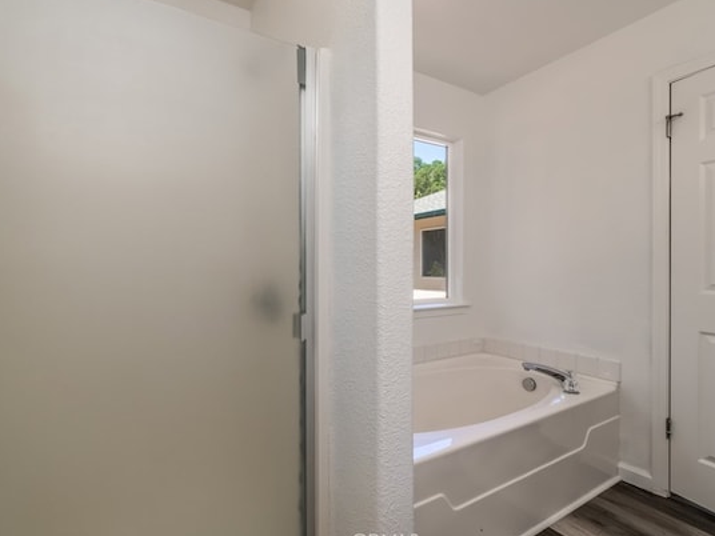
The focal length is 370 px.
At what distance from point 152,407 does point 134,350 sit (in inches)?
5.8

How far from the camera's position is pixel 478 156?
2.65m

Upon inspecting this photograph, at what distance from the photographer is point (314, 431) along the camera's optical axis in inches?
42.9

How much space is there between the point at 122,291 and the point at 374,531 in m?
0.83

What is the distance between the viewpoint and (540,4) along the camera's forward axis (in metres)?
1.74

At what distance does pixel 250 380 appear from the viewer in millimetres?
1007

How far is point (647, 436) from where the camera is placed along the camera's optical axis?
1856 mm

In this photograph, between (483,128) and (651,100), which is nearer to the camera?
(651,100)

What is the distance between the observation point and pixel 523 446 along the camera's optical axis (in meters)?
1.55

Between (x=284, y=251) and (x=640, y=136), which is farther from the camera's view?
(x=640, y=136)

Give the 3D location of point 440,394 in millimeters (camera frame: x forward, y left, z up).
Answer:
(2320, -522, -790)

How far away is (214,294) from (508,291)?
211 cm

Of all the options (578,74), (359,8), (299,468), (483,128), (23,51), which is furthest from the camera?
(483,128)

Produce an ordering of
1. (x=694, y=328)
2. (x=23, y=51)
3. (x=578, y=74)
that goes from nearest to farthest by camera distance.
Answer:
(x=23, y=51) < (x=694, y=328) < (x=578, y=74)

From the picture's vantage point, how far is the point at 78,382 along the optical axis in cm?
82

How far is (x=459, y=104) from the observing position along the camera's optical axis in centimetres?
256

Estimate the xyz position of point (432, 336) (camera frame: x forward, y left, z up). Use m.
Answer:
(2.46, -0.50, -0.46)

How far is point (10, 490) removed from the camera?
77 cm

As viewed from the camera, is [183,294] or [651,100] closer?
[183,294]

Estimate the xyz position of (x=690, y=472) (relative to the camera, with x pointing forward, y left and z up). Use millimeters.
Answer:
(1706, -1531, -942)

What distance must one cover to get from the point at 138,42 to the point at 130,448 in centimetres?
95

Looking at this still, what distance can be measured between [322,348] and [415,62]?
192cm

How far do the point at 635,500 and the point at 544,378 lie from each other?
649 millimetres
